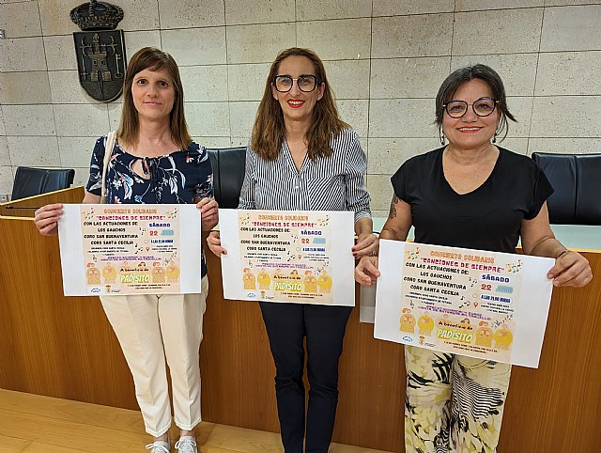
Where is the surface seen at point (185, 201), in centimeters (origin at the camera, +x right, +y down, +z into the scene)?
(-40, -9, 141)

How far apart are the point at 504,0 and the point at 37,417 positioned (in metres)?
3.95

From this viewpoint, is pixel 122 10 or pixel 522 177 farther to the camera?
pixel 122 10

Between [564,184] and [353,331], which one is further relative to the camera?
[564,184]

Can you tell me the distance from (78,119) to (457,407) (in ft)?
13.6

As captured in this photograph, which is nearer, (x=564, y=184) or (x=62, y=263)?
(x=62, y=263)

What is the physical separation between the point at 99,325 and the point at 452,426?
1512 millimetres

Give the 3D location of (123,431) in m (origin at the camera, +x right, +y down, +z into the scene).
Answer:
(-0.81, 0.93, 1.84)

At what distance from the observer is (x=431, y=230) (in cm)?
116

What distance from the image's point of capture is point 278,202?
131cm

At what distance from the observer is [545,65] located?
308 centimetres

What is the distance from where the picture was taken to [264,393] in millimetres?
1767

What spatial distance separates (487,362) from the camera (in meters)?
1.17

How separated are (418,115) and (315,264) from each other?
2493 millimetres

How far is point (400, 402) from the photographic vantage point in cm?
161

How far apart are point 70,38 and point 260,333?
3.65 m

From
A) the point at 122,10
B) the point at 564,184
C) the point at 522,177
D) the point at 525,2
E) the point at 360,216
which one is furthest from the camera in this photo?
the point at 122,10

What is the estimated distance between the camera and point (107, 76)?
12.4 ft

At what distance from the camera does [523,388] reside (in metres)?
1.46

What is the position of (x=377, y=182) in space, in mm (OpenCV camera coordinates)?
(683, -390, 3615)

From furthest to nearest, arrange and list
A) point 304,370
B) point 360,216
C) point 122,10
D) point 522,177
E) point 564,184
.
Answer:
point 122,10, point 564,184, point 304,370, point 360,216, point 522,177

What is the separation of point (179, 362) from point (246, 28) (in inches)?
115

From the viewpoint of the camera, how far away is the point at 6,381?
6.83ft
